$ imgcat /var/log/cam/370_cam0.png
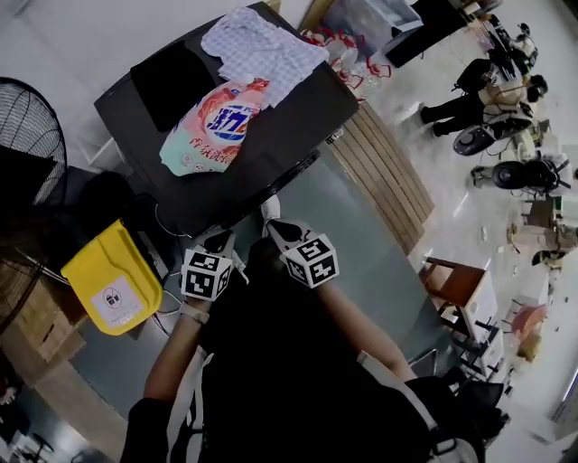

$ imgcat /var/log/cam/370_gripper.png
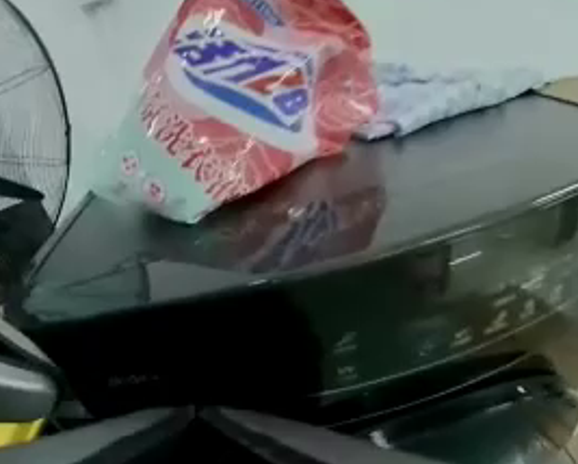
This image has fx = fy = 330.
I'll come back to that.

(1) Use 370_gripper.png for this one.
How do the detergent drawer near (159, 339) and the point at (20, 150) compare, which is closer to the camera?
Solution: The detergent drawer near (159, 339)
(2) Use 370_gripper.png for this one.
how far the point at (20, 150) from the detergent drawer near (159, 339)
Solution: About 66.2 centimeters
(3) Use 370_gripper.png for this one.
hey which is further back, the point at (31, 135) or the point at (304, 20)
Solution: The point at (31, 135)
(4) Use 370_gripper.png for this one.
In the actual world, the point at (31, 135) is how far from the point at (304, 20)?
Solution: About 60.7 centimeters
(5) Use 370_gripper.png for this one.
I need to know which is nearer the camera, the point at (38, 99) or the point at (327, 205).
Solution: The point at (327, 205)
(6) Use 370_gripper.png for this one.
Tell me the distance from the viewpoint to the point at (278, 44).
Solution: About 26.7 centimeters
